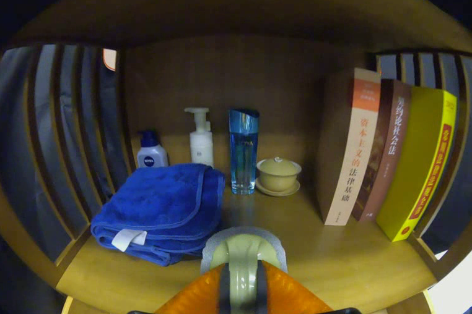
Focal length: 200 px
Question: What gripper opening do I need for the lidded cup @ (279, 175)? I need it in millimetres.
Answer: 86 mm

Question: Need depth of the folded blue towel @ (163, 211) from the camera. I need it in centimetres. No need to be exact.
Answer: 25 cm

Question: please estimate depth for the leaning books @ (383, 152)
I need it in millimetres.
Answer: 251 mm

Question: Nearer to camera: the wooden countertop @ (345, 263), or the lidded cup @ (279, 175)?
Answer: The wooden countertop

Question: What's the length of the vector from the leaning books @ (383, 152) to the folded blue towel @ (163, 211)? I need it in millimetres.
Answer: 335 mm

